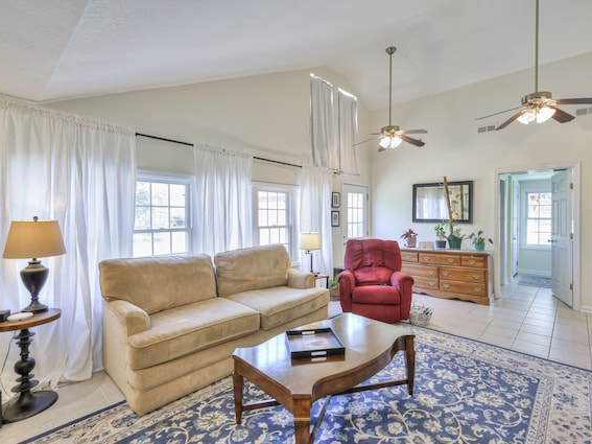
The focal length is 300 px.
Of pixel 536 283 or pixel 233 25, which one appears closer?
pixel 233 25

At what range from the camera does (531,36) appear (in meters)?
3.88

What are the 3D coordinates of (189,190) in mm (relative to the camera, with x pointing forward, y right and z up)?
(3643, -1273, 376)

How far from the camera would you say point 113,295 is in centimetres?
257

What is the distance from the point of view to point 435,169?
214 inches

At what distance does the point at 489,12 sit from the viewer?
11.9 ft

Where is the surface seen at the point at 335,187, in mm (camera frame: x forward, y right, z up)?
(5544, 753, 646)

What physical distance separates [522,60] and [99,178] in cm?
576

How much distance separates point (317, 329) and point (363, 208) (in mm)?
4451

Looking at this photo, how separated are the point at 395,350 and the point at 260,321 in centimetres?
125

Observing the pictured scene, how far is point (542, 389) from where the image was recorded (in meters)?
2.22

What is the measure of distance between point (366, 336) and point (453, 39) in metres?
4.41

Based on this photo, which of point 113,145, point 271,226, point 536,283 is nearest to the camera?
point 113,145

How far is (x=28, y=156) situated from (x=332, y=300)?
4.02 m

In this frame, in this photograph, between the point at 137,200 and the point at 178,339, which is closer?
the point at 178,339

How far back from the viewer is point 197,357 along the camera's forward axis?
237cm

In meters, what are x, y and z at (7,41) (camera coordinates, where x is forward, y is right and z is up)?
(1.56, -1.44, 0.90)

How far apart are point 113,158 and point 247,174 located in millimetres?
1553

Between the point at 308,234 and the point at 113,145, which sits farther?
the point at 308,234

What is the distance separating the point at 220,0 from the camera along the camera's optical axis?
1.81 meters

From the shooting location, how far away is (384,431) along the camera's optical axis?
185 centimetres

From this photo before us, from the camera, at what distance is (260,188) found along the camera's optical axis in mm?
4394

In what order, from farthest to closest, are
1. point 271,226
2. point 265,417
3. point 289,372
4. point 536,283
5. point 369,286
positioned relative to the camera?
point 536,283 > point 271,226 > point 369,286 > point 265,417 > point 289,372
